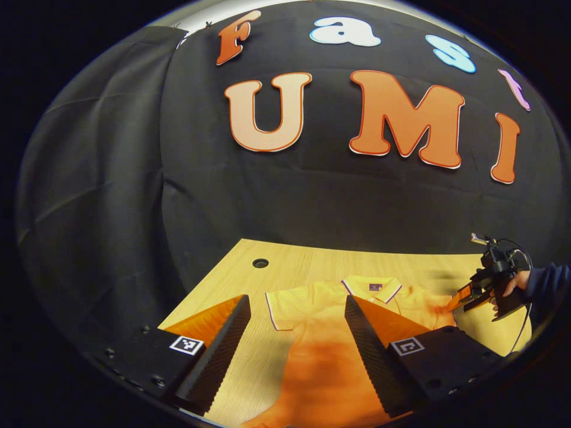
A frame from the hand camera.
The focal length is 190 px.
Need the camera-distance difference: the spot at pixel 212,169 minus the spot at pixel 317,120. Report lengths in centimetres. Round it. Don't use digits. Seventeen centimetres.
